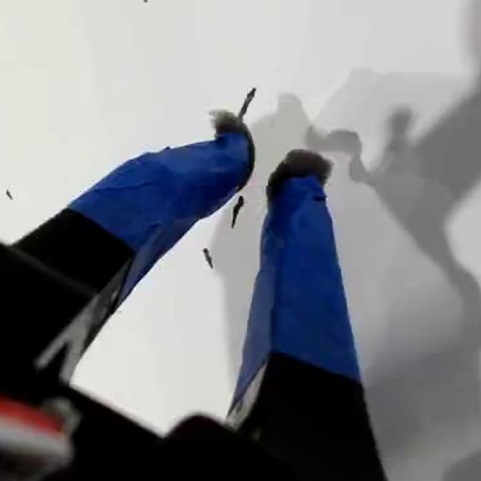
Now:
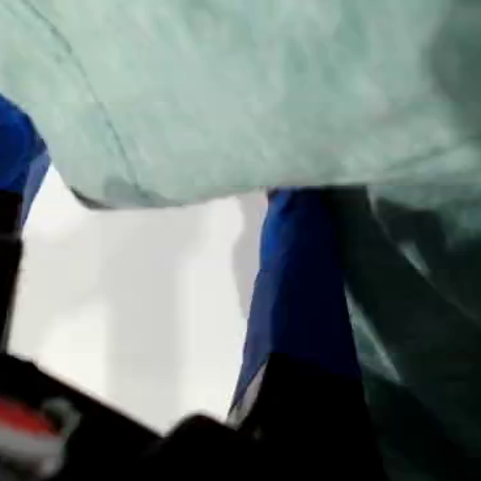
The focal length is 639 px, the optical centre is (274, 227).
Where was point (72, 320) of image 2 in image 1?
out of view
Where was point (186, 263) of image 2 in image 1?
out of view
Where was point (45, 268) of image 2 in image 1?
out of view
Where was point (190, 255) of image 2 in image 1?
out of view
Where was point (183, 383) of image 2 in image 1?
out of view
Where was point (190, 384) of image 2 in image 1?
out of view
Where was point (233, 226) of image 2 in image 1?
out of view
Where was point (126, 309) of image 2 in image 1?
out of view
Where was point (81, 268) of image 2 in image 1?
out of view
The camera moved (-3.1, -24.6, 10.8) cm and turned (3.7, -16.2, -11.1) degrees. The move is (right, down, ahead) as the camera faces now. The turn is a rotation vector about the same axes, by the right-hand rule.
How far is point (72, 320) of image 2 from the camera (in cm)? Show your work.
Match in image 1: out of view, so can't triangulate
Depth ≈ 23.0 cm
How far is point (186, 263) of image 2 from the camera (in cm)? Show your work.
Match in image 1: out of view, so can't triangulate
Depth ≈ 18.4 cm
